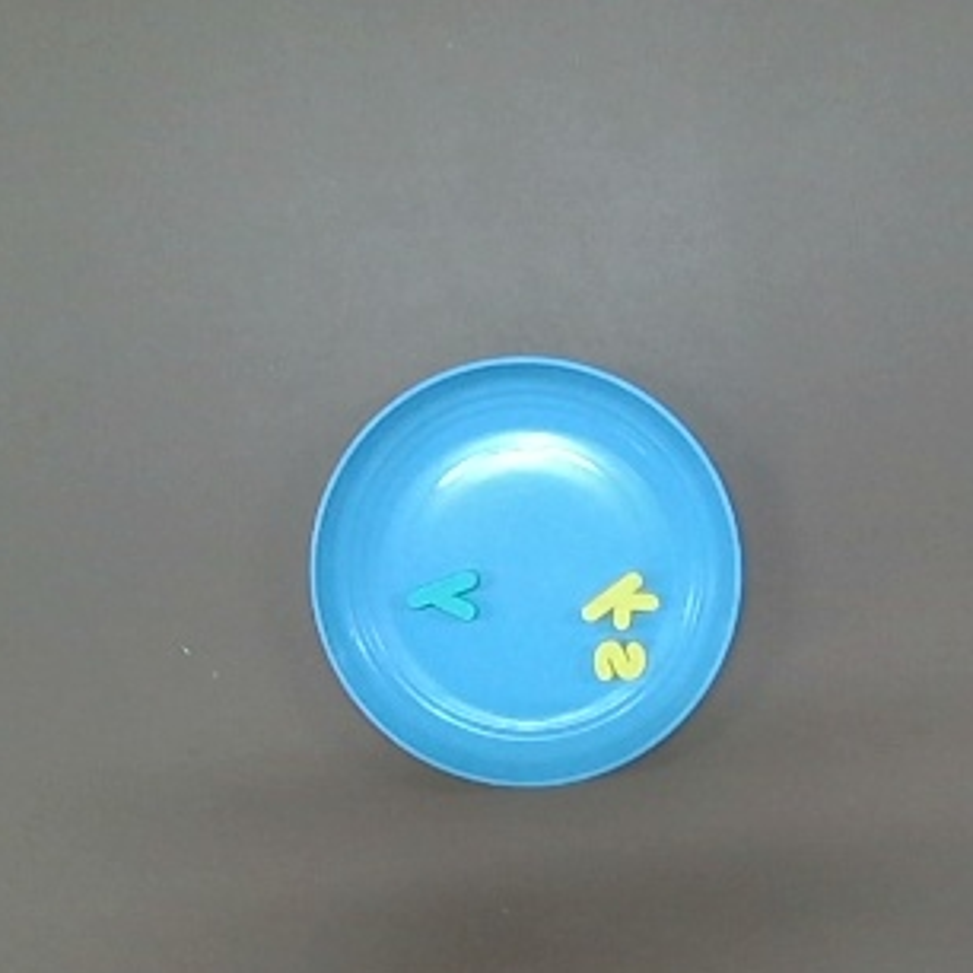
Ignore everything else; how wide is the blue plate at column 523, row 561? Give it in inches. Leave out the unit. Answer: 7.8
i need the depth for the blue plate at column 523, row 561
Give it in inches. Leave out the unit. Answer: 23.0
